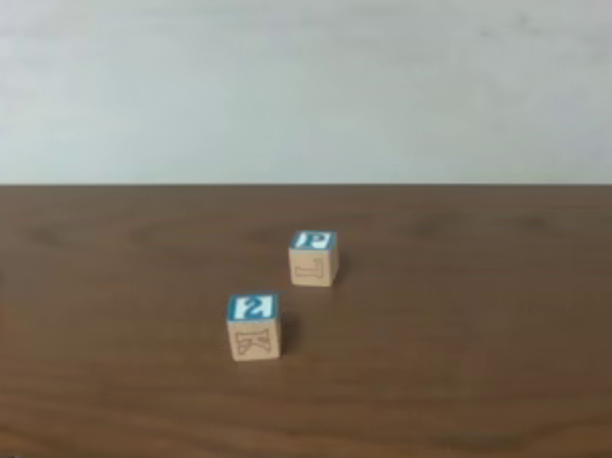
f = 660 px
Please compare the surface at 176,13 and the surface at 217,412 and say which is nearer to the camera.
the surface at 217,412
Please compare the surface at 51,341 and the surface at 207,454 and say which is nearer to the camera.
the surface at 207,454
Please compare the surface at 346,214 and the surface at 289,323 and say which is nearer to the camera.
the surface at 289,323
Tell me the distance from the camera to the surface at 144,329. Measure in centimeters. Roughly is fine.
45 centimeters
I'd like to know the distance between the surface at 289,323 and the surface at 51,341. Measure in centimeters. Roughly is fine.
16 centimeters
